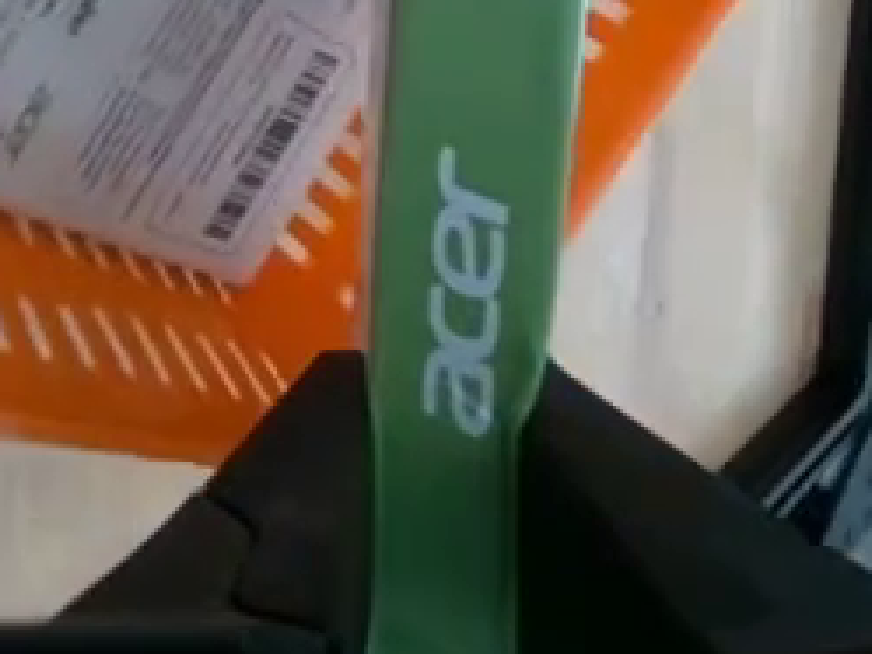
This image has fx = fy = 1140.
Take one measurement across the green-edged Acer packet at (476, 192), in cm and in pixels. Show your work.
Real size: about 1.3 cm
Endpoints: (376, 185), (561, 199)
Apparent size = sqrt((561 - 376)^2 + (199 - 185)^2) = 186 px
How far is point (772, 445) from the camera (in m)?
0.42
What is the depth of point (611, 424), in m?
0.09
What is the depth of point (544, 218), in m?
0.08
